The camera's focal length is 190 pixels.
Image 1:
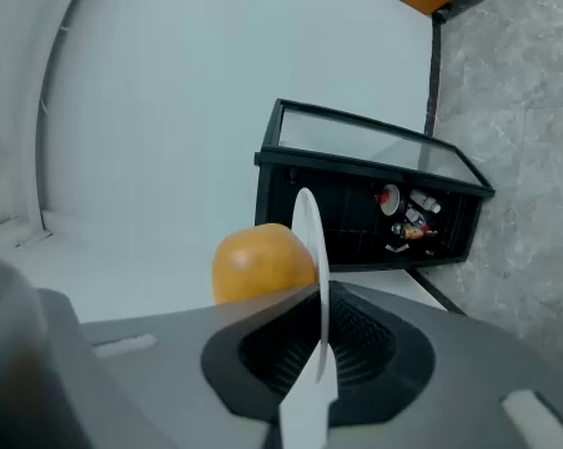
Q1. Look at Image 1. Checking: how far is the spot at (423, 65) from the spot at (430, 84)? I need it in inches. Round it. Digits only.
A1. 5

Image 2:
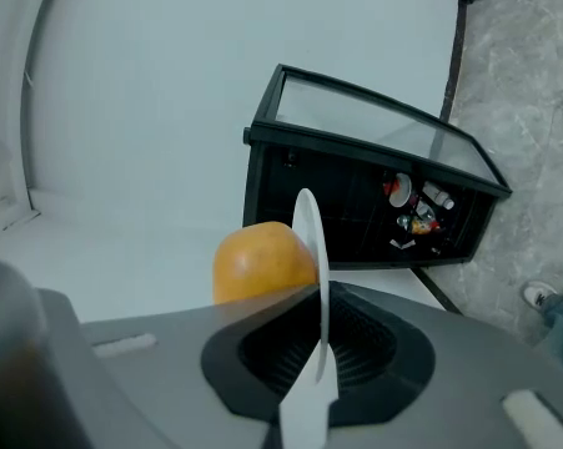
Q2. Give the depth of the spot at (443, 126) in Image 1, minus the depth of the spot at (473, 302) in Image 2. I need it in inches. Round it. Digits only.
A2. 6

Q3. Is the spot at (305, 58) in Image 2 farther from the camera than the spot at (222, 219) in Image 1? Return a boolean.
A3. False

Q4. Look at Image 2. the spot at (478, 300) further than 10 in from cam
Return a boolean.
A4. True

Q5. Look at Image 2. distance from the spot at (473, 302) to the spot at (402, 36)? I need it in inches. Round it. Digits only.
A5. 56

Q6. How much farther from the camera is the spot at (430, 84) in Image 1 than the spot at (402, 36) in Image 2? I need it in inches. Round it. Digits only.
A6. 9

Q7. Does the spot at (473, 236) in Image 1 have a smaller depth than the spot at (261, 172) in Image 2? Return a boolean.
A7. False

